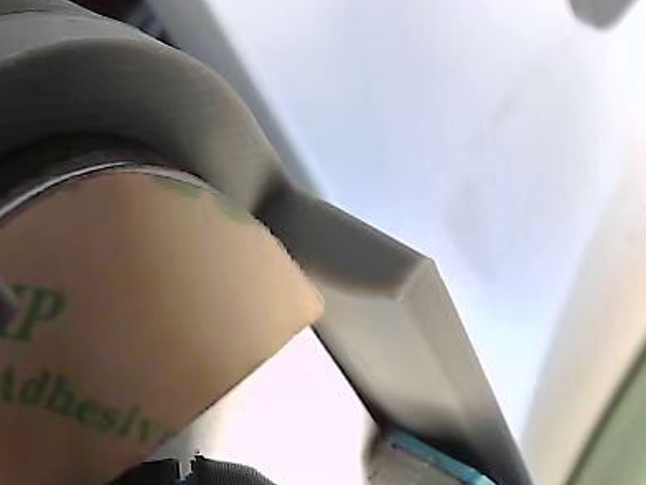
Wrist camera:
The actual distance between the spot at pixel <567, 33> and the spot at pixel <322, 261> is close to 9.6 inches.
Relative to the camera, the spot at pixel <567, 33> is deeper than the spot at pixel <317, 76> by 2.9 inches.
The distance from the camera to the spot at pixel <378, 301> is 4.8 inches.
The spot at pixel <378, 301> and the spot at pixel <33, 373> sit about 1.5 inches from each other.
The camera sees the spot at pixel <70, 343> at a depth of 4.2 inches.
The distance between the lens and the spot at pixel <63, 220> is 3.9 inches.
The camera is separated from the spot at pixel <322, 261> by 4.9 inches.
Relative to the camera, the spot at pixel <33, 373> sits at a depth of 4.1 inches.
